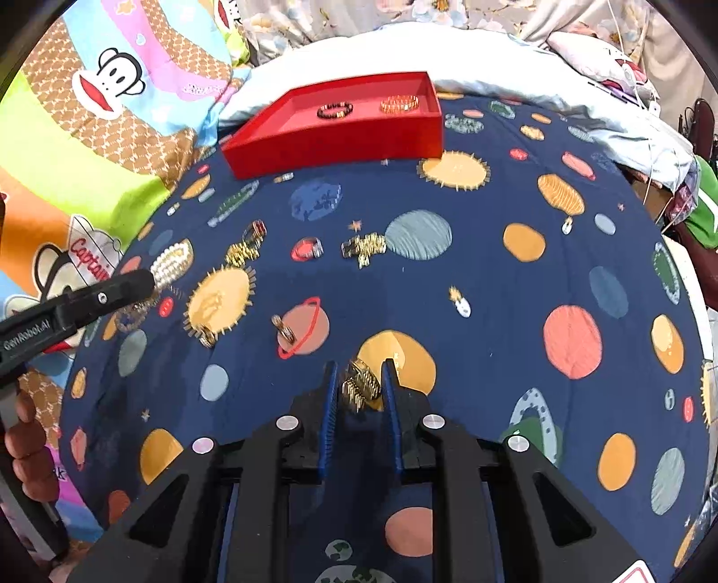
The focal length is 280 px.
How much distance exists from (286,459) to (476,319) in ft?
0.43

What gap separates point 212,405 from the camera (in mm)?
154

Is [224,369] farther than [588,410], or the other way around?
[224,369]

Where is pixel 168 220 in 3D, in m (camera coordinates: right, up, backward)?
(-0.254, 0.107, -0.293)

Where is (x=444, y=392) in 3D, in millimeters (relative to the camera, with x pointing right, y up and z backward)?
(44, -48, -137)

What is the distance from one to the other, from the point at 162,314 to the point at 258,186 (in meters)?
0.17

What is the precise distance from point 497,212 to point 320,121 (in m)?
0.31

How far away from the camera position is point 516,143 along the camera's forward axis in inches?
9.85

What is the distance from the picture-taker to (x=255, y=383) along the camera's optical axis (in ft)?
0.52

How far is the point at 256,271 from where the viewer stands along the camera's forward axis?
20.7 cm

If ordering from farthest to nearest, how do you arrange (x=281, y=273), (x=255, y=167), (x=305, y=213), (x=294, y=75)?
(x=294, y=75)
(x=255, y=167)
(x=305, y=213)
(x=281, y=273)

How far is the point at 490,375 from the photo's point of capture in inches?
5.35

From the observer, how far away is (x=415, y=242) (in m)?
0.19

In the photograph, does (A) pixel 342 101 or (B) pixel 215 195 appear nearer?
(B) pixel 215 195

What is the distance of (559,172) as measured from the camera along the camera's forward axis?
21.4cm

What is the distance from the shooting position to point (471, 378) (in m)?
0.14

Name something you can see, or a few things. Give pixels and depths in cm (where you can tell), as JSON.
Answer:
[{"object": "navy sheet", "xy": [493, 278], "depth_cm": 16.6}, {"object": "gold chain watch", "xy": [361, 385]}, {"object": "tray", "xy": [332, 143], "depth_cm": 24.4}]

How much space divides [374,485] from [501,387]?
0.08 metres
